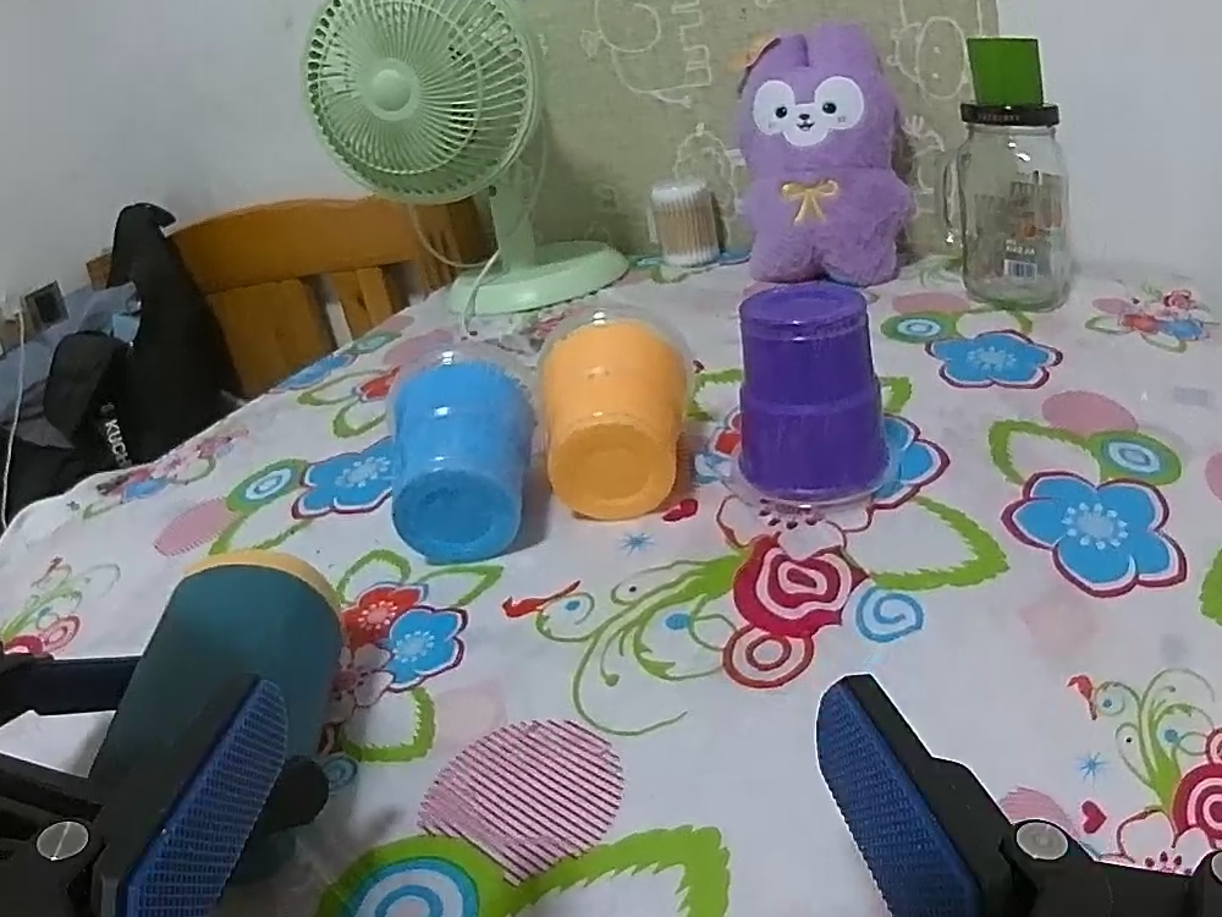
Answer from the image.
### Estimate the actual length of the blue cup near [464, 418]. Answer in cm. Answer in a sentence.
Measured along its longest side, the blue cup near [464, 418] is about 9.7 centimetres.

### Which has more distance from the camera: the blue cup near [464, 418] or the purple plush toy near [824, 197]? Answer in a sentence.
Of the purple plush toy near [824, 197] and the blue cup near [464, 418], the more remote from the camera is the purple plush toy.

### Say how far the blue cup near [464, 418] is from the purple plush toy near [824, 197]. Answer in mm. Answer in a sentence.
The blue cup near [464, 418] and the purple plush toy near [824, 197] are 366 millimetres apart.

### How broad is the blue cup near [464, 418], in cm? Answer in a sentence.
The real width of the blue cup near [464, 418] is roughly 5.7 centimetres.

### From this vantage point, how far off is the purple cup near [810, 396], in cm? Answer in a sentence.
In this image, the depth of the purple cup near [810, 396] is roughly 28.2 centimetres.

